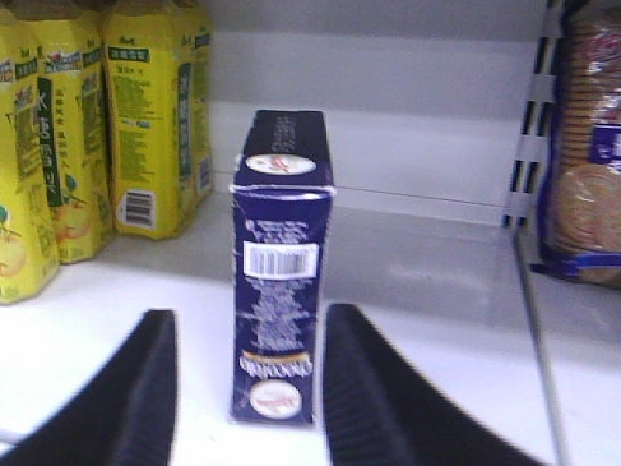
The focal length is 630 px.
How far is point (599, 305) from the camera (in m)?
0.41
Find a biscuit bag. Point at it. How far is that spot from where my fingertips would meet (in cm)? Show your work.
Where the fingertips would meet: at (247, 352), depth: about 12.0 cm
Biscuit bag: at (597, 202), depth: about 41.7 cm
Forward = object depth - fingertip depth = 41.7 - 12.0 = 29.7 cm
Right of the fingertips: about 23.1 cm
Down from the fingertips: about -2.5 cm
Straight-line distance = sqrt(forward^2 + right^2 + down^2) = sqrt(29.7^2 + 23.1^2 + (-2.5)^2) = 37.7 cm
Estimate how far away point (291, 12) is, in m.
0.53
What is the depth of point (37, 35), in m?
0.40
